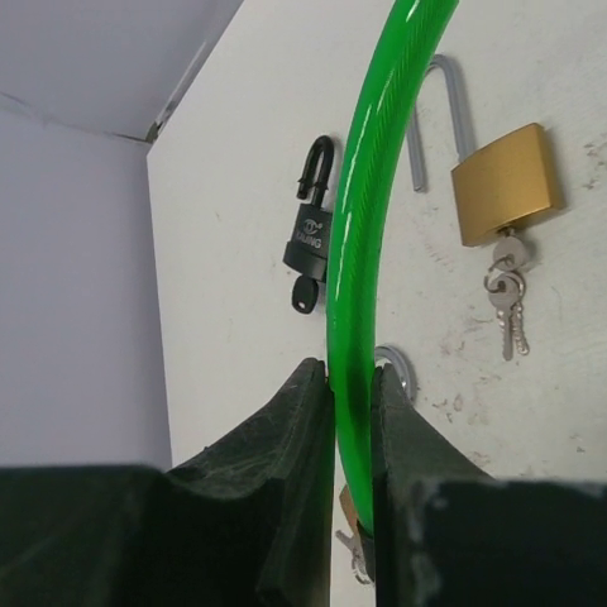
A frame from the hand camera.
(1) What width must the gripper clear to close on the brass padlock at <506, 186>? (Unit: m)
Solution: 0.054 metres.
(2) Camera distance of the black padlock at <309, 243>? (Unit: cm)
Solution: 39.1 centimetres.
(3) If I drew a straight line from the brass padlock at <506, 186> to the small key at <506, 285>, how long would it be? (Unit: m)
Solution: 0.050 metres.
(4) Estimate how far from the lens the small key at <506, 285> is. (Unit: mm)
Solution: 285 millimetres.
